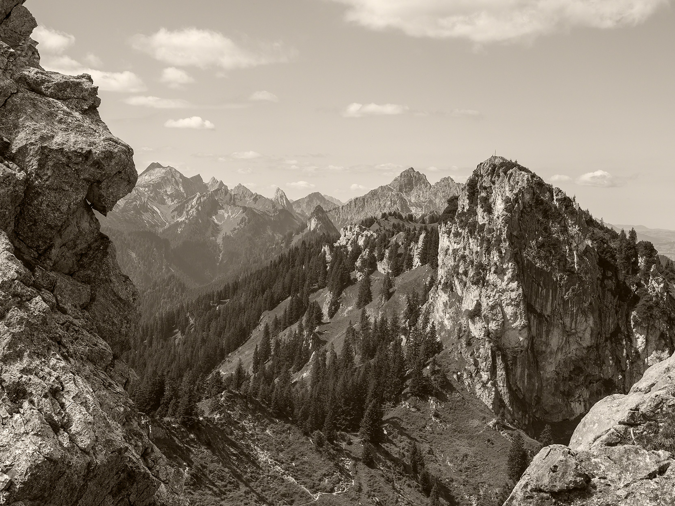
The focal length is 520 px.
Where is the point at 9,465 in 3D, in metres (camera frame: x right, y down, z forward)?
(-15.19, 9.82, 22.99)

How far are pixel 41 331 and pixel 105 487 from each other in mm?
9122

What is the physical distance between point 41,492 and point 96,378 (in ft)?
23.8

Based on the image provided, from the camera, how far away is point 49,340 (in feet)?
91.3

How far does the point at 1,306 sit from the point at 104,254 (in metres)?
11.8

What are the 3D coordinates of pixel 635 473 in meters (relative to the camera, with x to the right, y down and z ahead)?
(11.64, 8.68, 20.99)

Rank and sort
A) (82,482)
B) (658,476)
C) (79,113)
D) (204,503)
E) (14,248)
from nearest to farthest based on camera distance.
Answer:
(658,476), (82,482), (14,248), (79,113), (204,503)

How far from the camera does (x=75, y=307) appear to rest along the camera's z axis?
1345 inches

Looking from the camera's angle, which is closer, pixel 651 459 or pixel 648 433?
pixel 651 459

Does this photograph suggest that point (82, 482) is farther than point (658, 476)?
Yes

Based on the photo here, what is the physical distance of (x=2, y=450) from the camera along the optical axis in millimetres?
23392

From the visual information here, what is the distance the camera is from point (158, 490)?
97.6 ft

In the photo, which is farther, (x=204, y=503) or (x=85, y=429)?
(x=204, y=503)

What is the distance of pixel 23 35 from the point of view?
42107 mm

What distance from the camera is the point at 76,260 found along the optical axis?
3679 cm

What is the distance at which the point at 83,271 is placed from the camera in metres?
37.3

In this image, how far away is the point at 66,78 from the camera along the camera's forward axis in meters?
38.2

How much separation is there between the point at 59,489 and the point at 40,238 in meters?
17.1

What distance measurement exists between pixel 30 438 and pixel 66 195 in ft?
55.7

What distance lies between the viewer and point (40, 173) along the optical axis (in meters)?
33.1

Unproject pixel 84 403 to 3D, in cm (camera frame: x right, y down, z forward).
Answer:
(-1326, 784, 2617)

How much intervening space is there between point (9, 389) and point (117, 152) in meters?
17.9

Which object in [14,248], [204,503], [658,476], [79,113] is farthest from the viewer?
[204,503]
